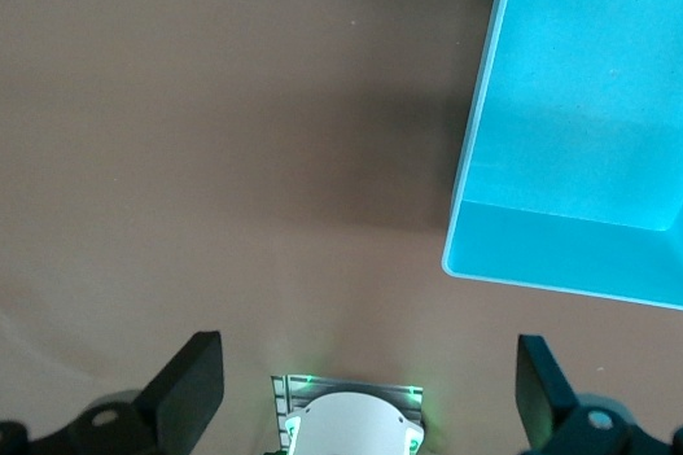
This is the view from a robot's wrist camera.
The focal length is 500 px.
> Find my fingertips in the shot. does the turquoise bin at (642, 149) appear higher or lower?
higher
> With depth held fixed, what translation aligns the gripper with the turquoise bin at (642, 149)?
22.7cm right, 4.0cm up
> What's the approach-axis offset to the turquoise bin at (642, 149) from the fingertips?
29.5cm
